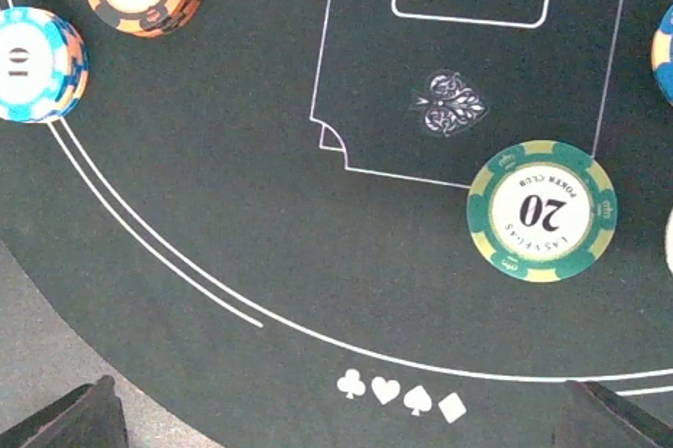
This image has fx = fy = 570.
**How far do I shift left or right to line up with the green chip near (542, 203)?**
Maybe 2.3 inches right.

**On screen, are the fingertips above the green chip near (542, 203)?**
No.

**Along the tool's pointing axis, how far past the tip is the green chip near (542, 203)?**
That'd be 2.9 inches.

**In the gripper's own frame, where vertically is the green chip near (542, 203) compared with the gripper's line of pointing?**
Estimate: 0.2 inches up.

